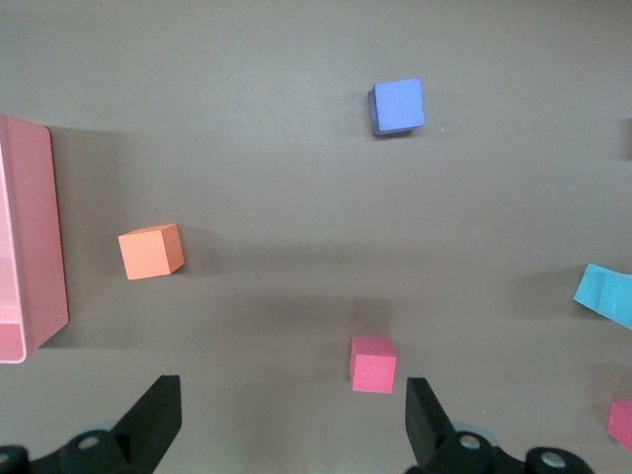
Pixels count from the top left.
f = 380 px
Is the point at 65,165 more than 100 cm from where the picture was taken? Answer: No
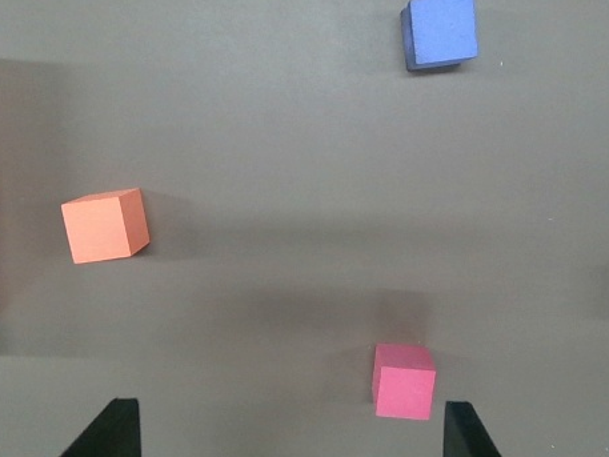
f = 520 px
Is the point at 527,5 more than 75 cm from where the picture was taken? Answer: No
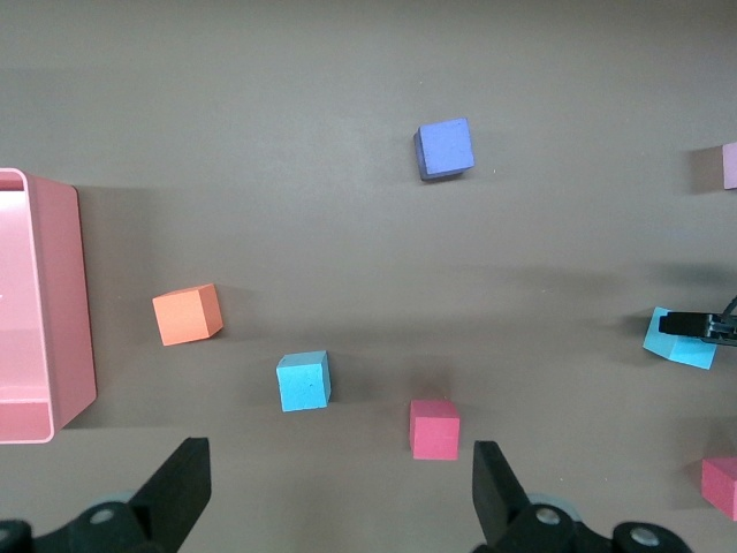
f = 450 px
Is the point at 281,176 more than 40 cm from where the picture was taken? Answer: Yes
